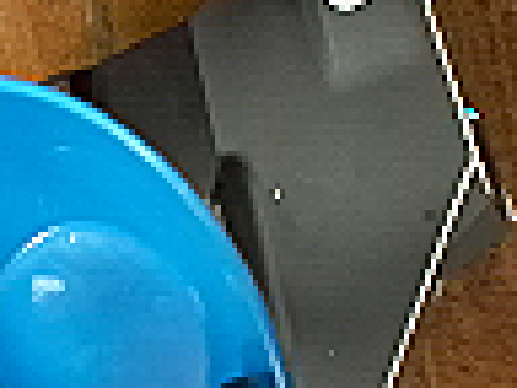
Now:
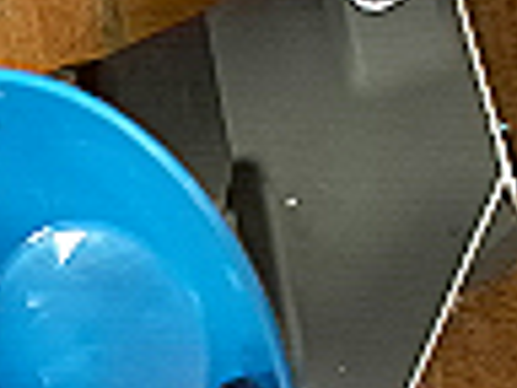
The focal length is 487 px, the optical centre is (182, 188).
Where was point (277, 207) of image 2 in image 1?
[262, 201]
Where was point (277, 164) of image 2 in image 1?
[261, 158]
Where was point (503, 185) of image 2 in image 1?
[473, 169]
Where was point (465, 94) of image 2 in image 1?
[434, 86]
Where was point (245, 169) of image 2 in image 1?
[231, 164]
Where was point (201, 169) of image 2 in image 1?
[189, 167]
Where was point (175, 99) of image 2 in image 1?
[163, 102]
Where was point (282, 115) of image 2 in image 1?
[264, 113]
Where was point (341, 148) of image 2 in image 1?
[321, 141]
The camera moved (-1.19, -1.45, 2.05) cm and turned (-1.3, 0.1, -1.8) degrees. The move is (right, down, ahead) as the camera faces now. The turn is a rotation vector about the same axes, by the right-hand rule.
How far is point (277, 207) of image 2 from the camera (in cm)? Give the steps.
In image 1: (262, 201)
Lens distortion: small
Without the rotation = (262, 201) rotated by (1.3, -0.1, 1.8) degrees = (261, 192)
Disparity in x = 261 - 277 = -16 px
Pixels from centre = 261 - 182 = 79 px
Depth = (focal length * move right - pixels from centre * move ahead) / disparity = (487 * (-1.19) - 79 * 2.05) / (-16) = (-579.53 - 161.95) / (-16) = -741.48 / (-16) = 46.3 cm
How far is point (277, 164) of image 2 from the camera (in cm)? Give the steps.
In image 1: (261, 158)
Lens distortion: small
Without the rotation = (261, 158) rotated by (1.3, -0.1, 1.8) degrees = (261, 149)
Disparity in x = 261 - 277 = -16 px
Pixels from centre = 261 - 182 = 79 px
Depth = (focal length * move right - pixels from centre * move ahead) / disparity = (487 * (-1.19) - 79 * 2.05) / (-16) = (-579.53 - 161.95) / (-16) = -741.48 / (-16) = 46.3 cm
